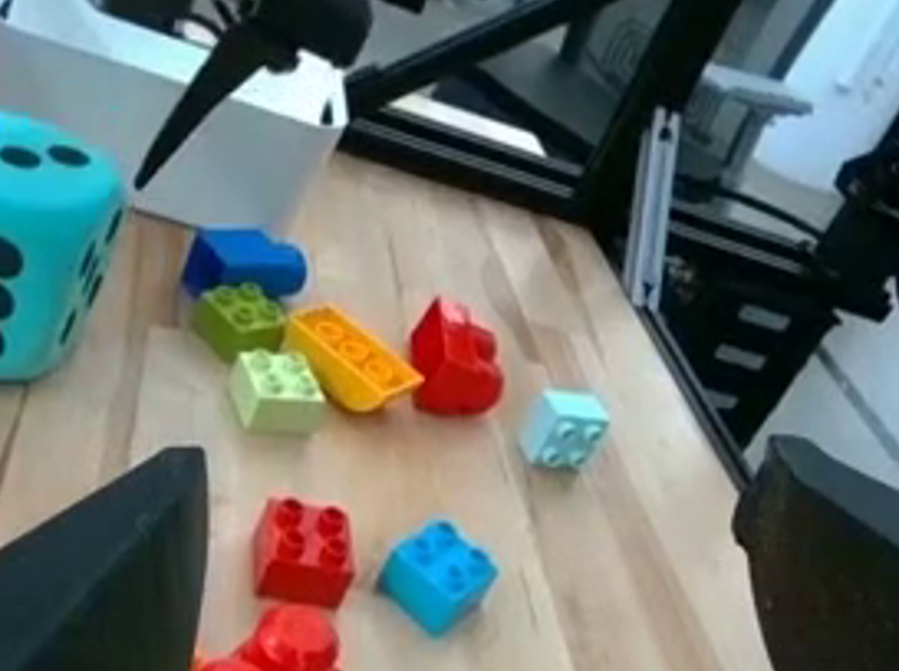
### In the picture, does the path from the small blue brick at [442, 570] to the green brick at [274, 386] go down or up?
up

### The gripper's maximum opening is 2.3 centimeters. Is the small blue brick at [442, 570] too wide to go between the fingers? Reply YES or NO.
YES

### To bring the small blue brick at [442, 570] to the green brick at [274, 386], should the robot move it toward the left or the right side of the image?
left

